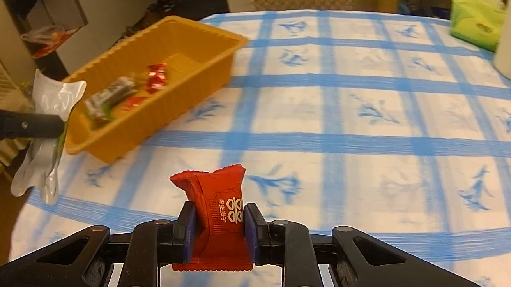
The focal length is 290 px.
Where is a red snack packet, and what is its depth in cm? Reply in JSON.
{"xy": [219, 249], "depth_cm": 13.2}
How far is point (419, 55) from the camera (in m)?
0.387
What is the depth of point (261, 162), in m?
0.314
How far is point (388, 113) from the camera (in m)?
0.318
